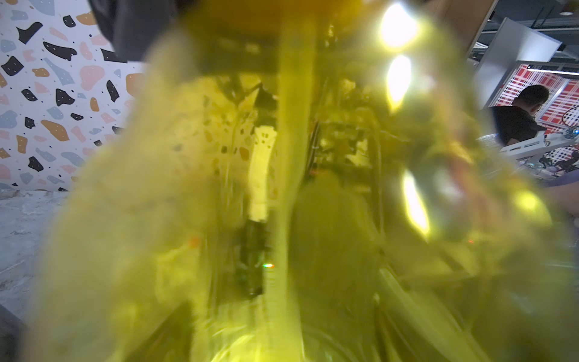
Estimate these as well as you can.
Please report the distance between the lens and the spot at (102,100). Use millimetres. Number only.

574

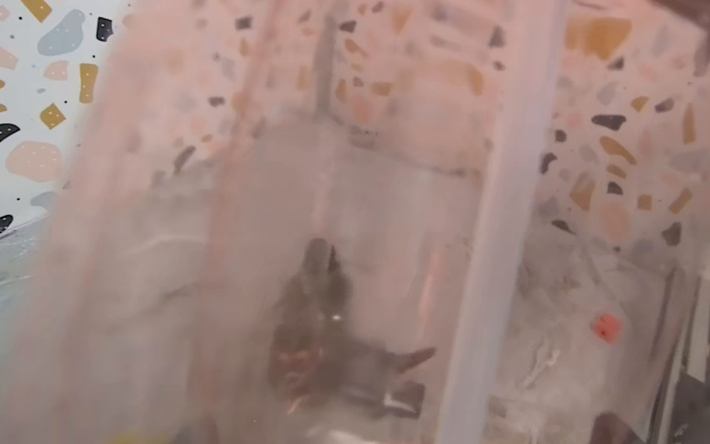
Please report the distance between the lens and the spot at (22,206). Use millimetres. Number only.

614

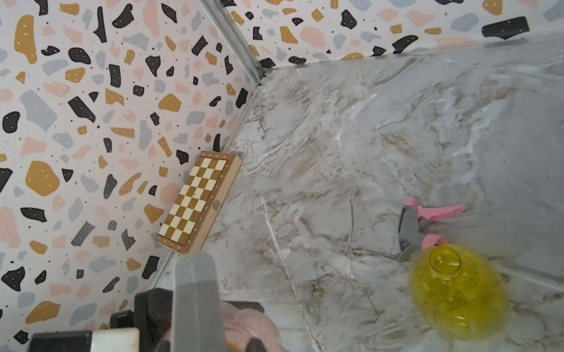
Please report the distance between the lens and the grey spray nozzle at (197,321). Use millimetres. Number only.

80

